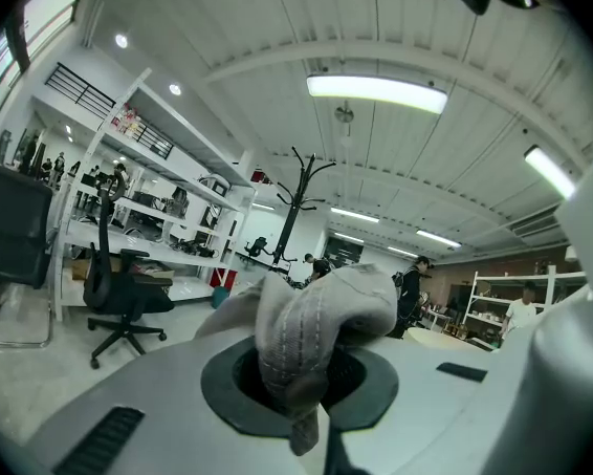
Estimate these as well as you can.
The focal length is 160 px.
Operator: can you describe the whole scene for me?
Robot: it's a big indoor workspace with a high white ceiling, long bright lights and white shelving units. a crumpled greyish fabric item is right up close in the middle, by the dark gripper parts. office chairs are on the left, and some people are in the background.
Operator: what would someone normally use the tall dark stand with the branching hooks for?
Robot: it's normally used for hanging up coats, hats or bags.
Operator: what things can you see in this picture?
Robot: there's a greyish cloth in front of the camera, a black office chair, a dark coat rack, white shelving, ceiling lights and a few people.
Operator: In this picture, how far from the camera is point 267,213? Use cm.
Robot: 559
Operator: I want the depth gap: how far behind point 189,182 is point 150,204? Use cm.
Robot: 272
